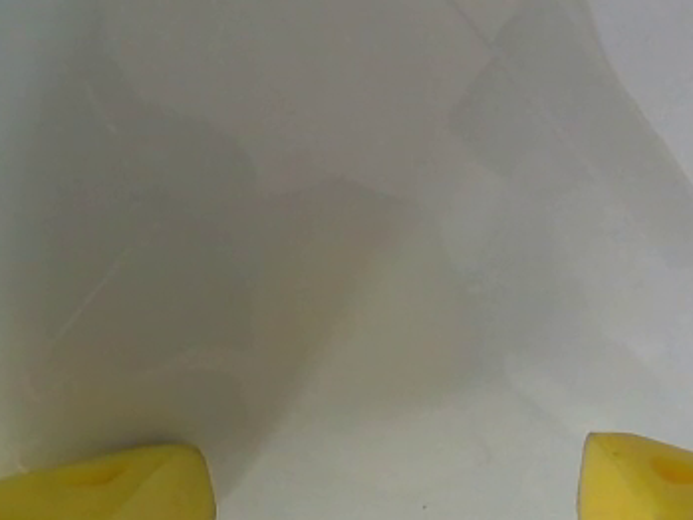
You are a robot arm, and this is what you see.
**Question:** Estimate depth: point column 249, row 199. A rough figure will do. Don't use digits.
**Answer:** Eight centimetres

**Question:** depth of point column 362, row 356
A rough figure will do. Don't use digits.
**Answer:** Ten centimetres

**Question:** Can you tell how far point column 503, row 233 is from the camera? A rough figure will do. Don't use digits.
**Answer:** Ten centimetres

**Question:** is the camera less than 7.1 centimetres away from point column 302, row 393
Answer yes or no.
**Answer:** No

